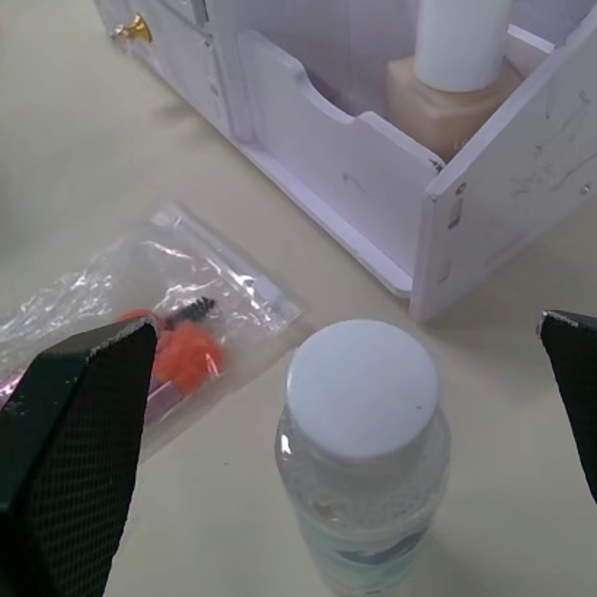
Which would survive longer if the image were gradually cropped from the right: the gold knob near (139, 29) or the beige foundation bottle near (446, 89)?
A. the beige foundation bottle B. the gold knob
B

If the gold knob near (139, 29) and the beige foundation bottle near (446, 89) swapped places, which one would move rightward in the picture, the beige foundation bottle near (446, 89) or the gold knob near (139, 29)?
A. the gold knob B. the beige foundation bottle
A

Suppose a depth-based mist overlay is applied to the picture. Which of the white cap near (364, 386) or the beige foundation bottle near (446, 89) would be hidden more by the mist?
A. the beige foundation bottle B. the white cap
A

